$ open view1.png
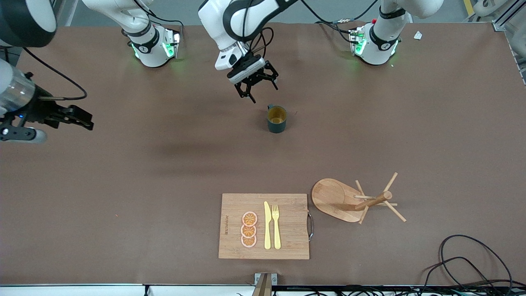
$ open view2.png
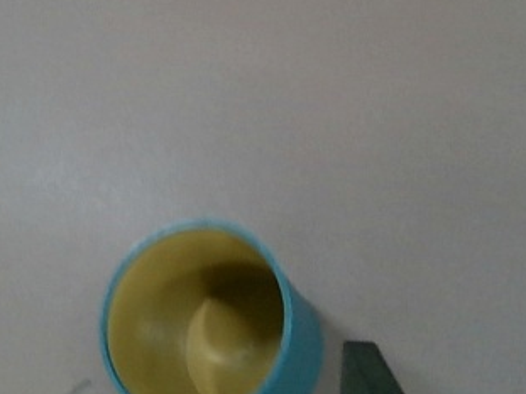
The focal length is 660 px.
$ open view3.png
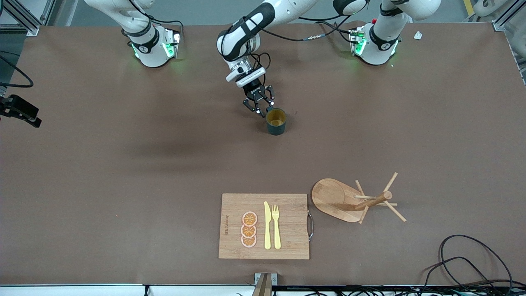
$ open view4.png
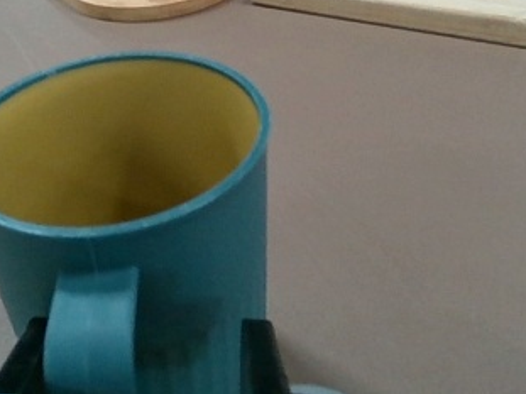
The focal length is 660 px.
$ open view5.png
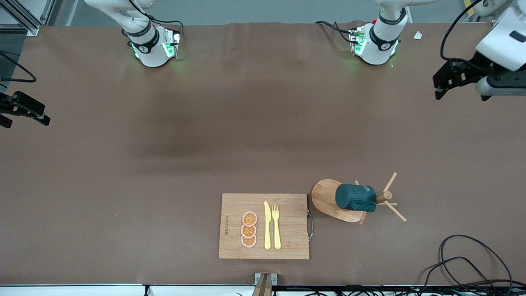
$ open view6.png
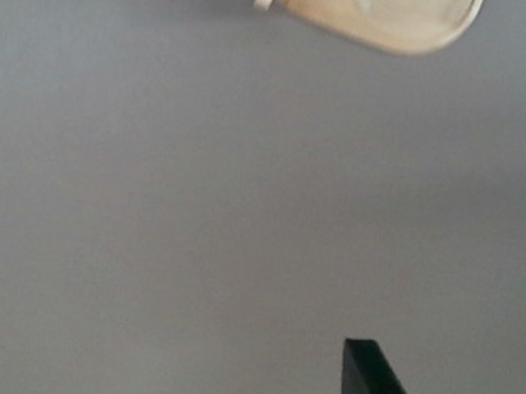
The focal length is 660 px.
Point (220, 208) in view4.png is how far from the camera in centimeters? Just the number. 14.3
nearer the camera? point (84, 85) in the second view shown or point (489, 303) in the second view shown point (489, 303) in the second view shown
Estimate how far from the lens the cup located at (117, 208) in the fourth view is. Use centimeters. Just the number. 21.1
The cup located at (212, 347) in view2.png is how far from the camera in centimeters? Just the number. 36.3
